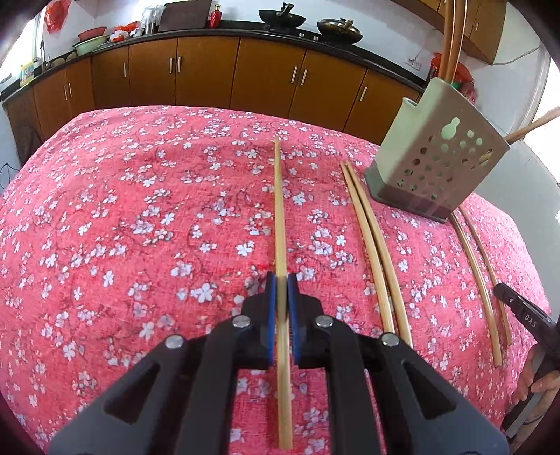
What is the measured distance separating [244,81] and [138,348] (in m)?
1.35

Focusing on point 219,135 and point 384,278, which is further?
point 219,135

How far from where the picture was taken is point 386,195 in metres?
0.20

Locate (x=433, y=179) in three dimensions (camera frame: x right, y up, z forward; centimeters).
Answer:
(16.1, 5.1, 17.8)

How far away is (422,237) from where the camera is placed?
188 millimetres

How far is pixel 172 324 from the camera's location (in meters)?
0.10

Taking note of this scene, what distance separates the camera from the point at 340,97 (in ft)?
3.66

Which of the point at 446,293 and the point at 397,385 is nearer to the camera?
the point at 397,385

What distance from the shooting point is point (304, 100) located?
3.780ft

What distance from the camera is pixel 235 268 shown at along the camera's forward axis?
0.13m

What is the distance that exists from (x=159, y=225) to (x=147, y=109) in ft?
0.77

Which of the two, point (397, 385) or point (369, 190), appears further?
point (369, 190)

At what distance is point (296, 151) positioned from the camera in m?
0.23

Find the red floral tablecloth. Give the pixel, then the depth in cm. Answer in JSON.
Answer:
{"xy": [140, 228], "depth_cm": 12.9}

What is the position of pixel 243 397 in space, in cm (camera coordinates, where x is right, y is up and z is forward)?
(-1.8, -8.5, 8.3)

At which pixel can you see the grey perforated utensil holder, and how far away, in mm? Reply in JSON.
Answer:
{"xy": [438, 154], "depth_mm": 153}

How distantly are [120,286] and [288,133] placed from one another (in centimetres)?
24.5

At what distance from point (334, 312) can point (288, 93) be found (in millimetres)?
1322

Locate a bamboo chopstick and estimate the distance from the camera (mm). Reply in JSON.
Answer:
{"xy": [278, 210], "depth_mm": 160}

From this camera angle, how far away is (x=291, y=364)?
0.328 ft
